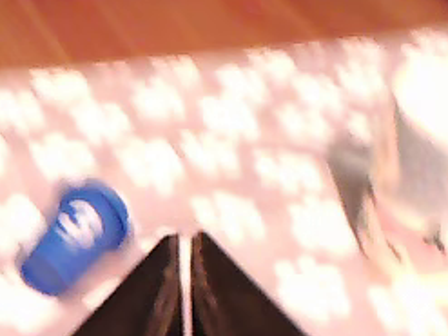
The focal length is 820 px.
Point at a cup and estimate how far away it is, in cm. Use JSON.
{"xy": [91, 224], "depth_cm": 32.3}
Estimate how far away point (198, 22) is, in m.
0.569
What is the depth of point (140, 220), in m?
0.367
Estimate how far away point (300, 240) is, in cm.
37.1
